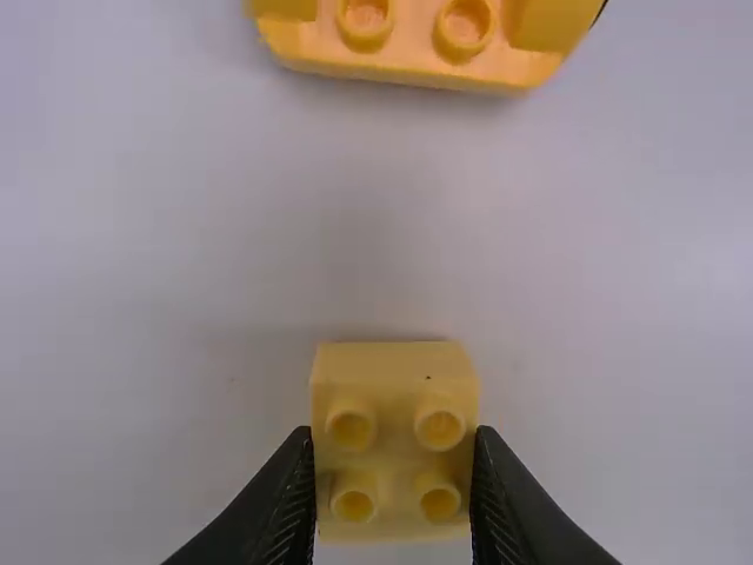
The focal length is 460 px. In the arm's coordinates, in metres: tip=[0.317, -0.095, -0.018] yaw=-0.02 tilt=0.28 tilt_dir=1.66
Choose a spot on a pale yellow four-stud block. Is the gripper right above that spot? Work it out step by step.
Pale yellow four-stud block: pixel (393, 389)
Where the gripper would land: (388, 453)
Gap right in the picture ~ 0.002 m
Gap up in the picture ~ 0.017 m
Picture right, in the arm's axes = (cos(yaw), sin(yaw)) = (cos(-0.02), sin(-0.02)) = (1.000, -0.020)
Picture up, in the arm's axes = (-sin(yaw), cos(yaw)) = (0.020, 1.000)
Move = gap right * picture right + gap up * picture up = 0.002 * (1.000, -0.020) + 0.017 * (0.020, 1.000) = (0.002, 0.017) m
Goal = tip + move = (0.317, -0.095) + (0.002, 0.017) = (0.319, -0.078) m
Distance to move = sqrt(0.002**2 + 0.017**2) = 0.017 m
Lined up (within 0.02 m)? 0.017 < 0.02, so yes
